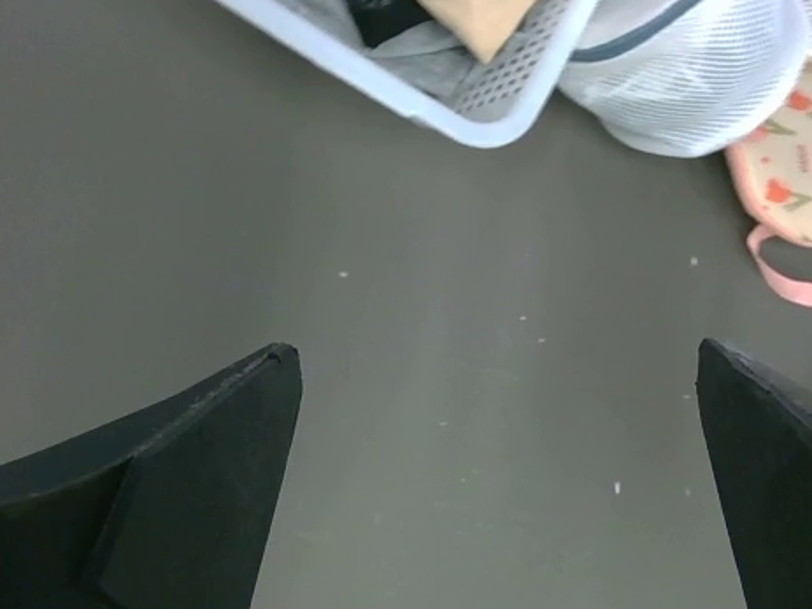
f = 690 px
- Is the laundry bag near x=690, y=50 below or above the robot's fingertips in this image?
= above
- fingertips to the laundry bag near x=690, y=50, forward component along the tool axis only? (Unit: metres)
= 0.290
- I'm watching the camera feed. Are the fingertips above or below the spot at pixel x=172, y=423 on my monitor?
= above
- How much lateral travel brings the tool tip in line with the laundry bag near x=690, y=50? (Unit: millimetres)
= 117 to the right
